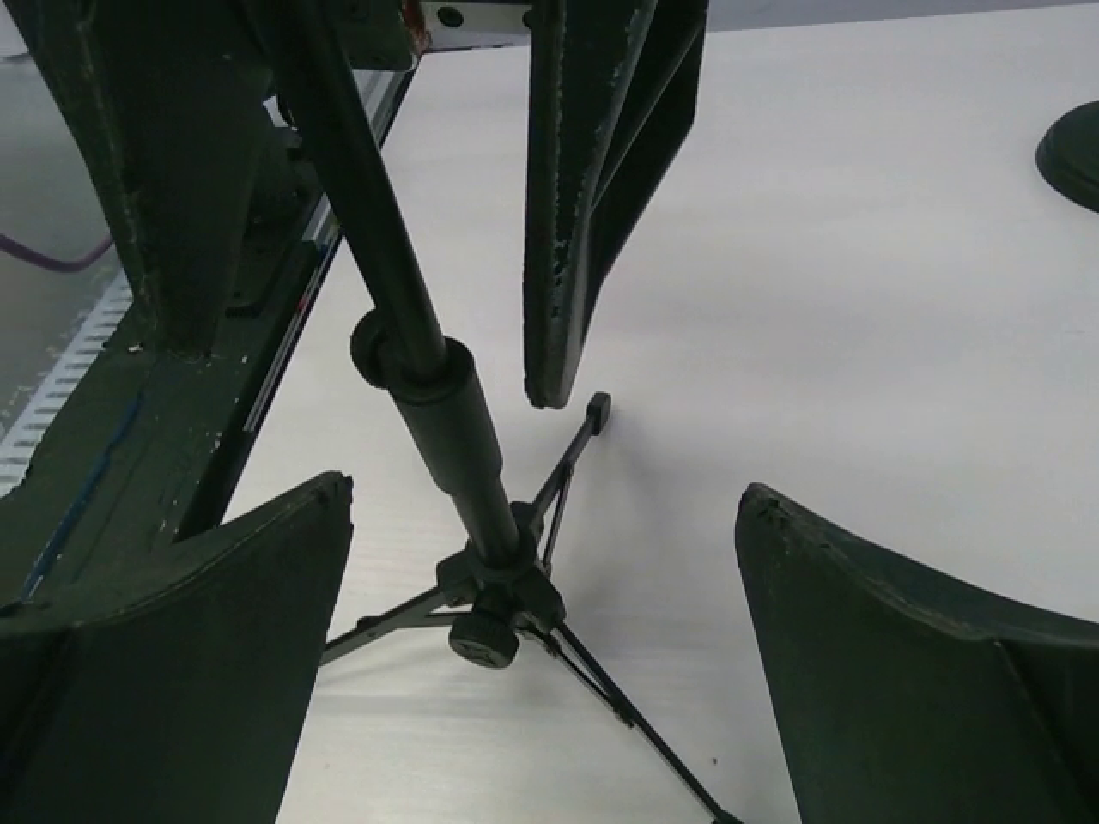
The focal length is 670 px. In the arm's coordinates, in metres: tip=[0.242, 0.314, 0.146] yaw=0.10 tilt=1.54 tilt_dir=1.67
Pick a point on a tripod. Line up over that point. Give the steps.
Tripod: at (498, 575)
Going straight down, the gripper lands at: (573, 674)
Offset right in the image ≈ -0.019 m
Offset up in the image ≈ 0.012 m
Image right, in the arm's axes = (cos(yaw), sin(yaw)) = (cos(0.10), sin(0.10)) = (0.995, 0.100)
Image up, in the arm's axes = (-sin(yaw), cos(yaw)) = (-0.100, 0.995)
Move = offset right × image right + offset up × image up = -0.019 × (0.995, 0.100) + 0.012 × (-0.100, 0.995) = (-0.020, 0.010) m
Target = tip + move = (0.242, 0.314) + (-0.020, 0.010) = (0.222, 0.324) m
Length of the move = √((-0.020)² + 0.010²) = 0.022 m
Lined up already (within 0.02 m)? 0.022 ≥ 0.02, so no
